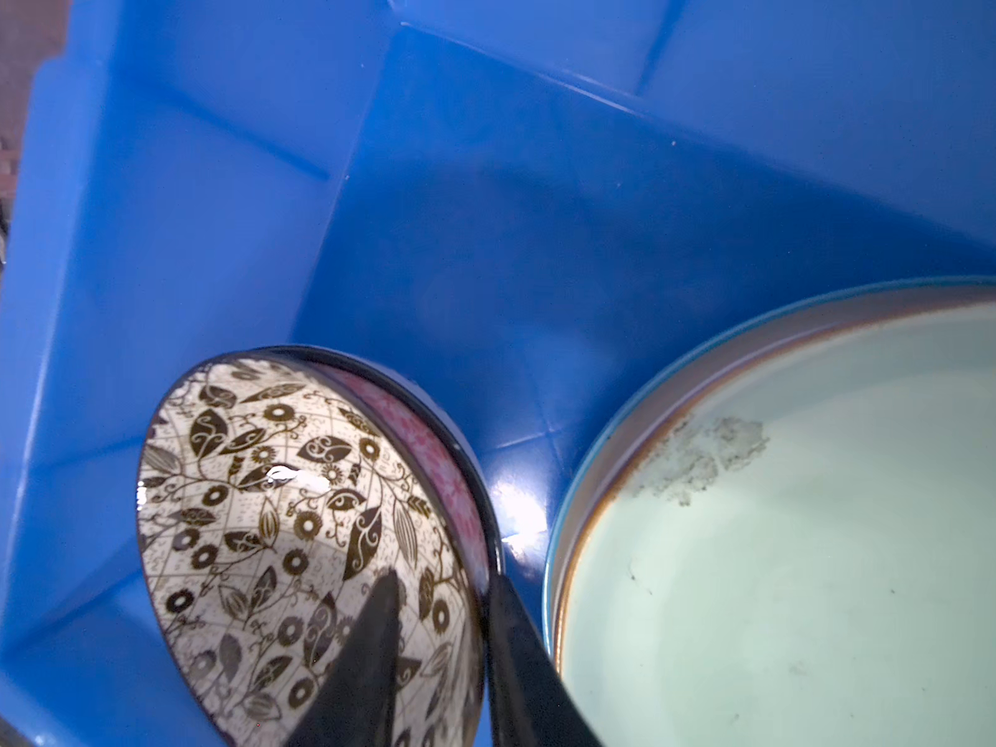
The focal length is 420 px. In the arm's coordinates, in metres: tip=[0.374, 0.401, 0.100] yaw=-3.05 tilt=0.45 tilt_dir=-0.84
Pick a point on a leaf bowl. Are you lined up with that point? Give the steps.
Leaf bowl: at (290, 517)
Going straight down, the gripper lands at: (490, 470)
Offset right in the picture ≈ -0.065 m
Offset up in the picture ≈ -0.007 m
Picture right, in the arm's axes = (cos(yaw), sin(yaw)) = (cos(-3.05), sin(-3.05)) = (-0.996, -0.091)
Picture up, in the arm's axes = (-sin(yaw), cos(yaw)) = (0.091, -0.996)
Move = offset right × picture right + offset up × picture up = -0.065 × (-0.996, -0.091) + (-0.007) × (0.091, -0.996) = (0.064, 0.013) m
Goal = tip + move = (0.374, 0.401) + (0.064, 0.013) = (0.438, 0.414) m
Length of the move = √(0.064² + 0.013²) = 0.065 m
Lined up (within 0.02 m)? 0.065 ≥ 0.02, so no
